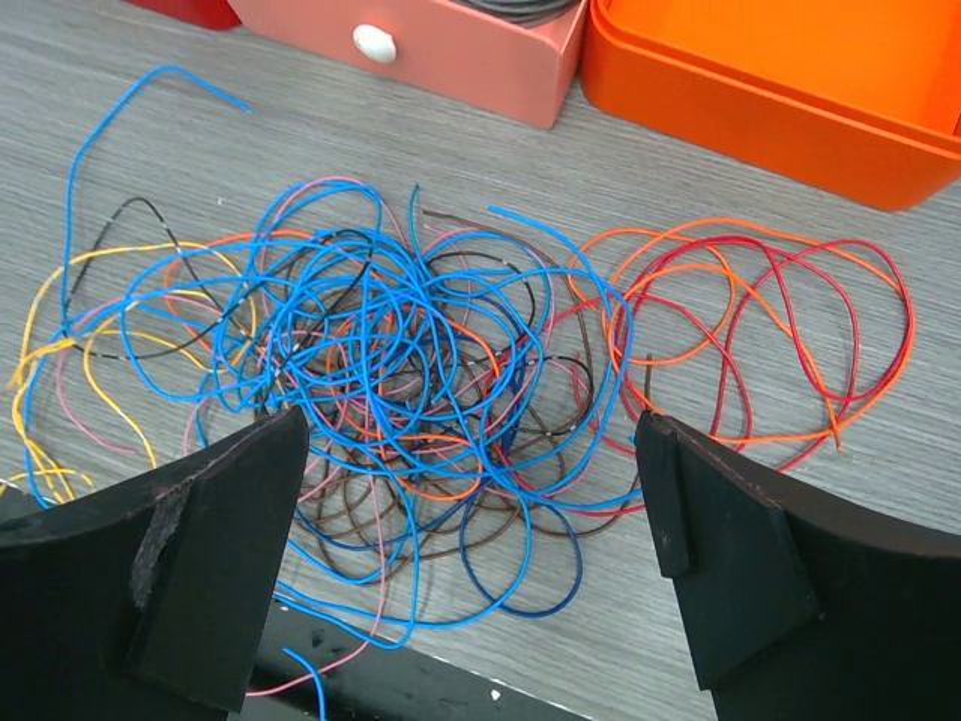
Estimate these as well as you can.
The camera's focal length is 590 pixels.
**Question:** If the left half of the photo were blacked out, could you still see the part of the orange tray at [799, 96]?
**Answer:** Yes.

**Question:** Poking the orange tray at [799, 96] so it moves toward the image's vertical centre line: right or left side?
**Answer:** Right.

